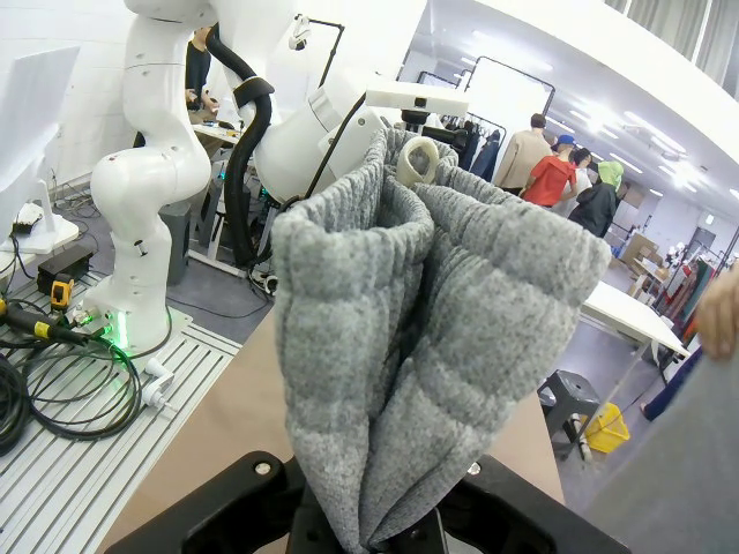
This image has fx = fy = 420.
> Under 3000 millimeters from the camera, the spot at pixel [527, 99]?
no
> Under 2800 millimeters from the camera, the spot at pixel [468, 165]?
no
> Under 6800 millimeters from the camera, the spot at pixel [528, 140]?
yes
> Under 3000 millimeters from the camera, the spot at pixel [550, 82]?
no
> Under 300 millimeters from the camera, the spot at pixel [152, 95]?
no
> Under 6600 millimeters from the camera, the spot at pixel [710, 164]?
yes
